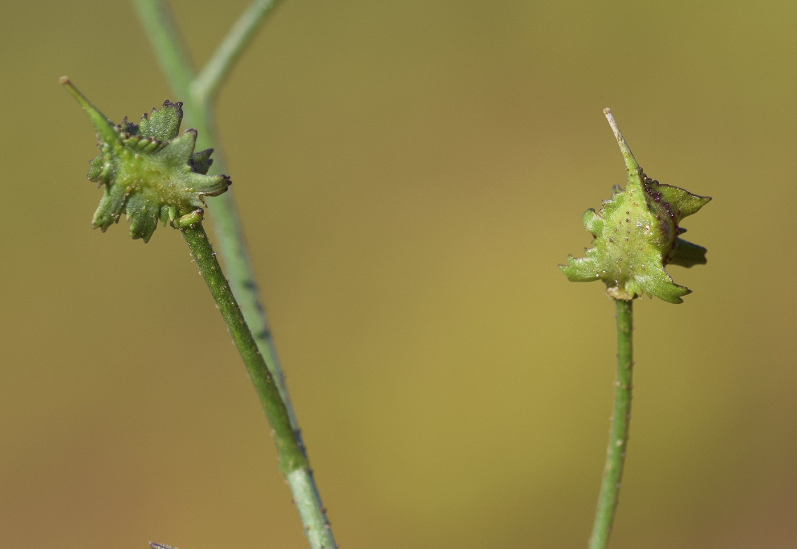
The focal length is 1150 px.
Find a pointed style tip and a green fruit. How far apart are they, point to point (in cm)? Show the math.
Pointed style tip: at (91, 112), depth ≈ 6.7 cm
Green fruit: at (637, 236), depth ≈ 7.4 cm
Offset in the image plane ≈ 3.4 cm
Depth offset = 7.4 − 6.7 = 0.7 cm
Total distance = √(offset in the image plane² + depth offset²) = √(3.4² + 0.7²) = 3.5 cm
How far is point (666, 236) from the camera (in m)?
0.07
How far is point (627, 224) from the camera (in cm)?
7.4
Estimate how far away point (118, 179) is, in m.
0.07
